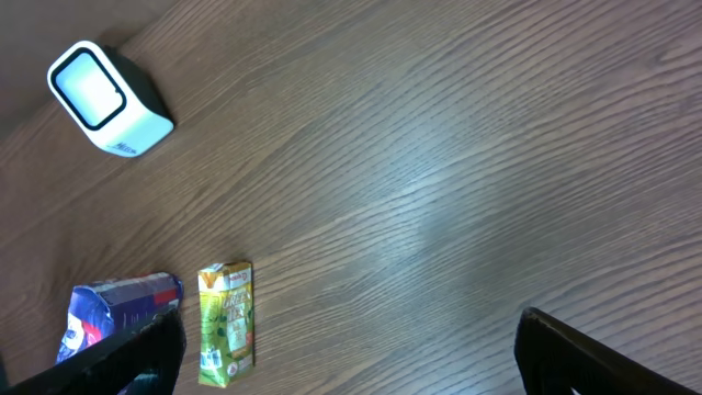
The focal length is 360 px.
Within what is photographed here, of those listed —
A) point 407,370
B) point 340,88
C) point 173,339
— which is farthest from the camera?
point 340,88

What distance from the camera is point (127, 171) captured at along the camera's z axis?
0.511 m

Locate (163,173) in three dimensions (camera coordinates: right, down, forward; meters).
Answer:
(-0.256, -0.030, 0.494)

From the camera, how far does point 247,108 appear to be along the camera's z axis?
1.512ft

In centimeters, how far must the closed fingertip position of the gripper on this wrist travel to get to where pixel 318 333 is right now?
35.6

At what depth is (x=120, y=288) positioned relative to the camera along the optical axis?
0.398 meters

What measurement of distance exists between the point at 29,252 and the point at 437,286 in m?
0.627

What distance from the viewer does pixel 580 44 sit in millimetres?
359

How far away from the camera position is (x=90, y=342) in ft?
1.205

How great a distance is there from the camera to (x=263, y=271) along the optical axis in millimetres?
447

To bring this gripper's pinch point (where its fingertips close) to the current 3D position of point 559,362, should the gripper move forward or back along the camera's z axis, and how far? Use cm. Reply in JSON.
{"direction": "back", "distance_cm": 1.9}

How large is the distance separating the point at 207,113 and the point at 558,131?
423mm

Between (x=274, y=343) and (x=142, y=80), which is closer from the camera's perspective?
(x=274, y=343)

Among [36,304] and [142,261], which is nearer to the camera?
[142,261]

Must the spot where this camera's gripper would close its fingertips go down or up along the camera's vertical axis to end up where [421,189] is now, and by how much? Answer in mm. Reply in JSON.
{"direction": "up", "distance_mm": 42}

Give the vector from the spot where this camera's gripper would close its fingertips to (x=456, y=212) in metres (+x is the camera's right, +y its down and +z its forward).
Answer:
(0.119, -0.017, 0.292)

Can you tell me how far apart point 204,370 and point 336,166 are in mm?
274

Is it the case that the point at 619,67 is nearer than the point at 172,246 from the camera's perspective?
Yes

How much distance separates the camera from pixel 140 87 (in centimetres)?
46.1

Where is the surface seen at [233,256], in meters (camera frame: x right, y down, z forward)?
(-0.148, 0.078, 0.460)

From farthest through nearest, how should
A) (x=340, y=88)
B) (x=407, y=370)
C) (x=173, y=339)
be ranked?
(x=340, y=88) > (x=407, y=370) > (x=173, y=339)

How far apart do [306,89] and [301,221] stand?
0.162 m

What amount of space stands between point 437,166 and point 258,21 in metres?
0.297

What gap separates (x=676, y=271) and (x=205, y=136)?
54.1 centimetres

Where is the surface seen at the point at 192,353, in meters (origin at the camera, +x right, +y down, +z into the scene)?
(-0.207, 0.211, 0.472)

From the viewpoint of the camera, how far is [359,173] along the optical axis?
418 millimetres

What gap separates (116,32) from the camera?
501 millimetres
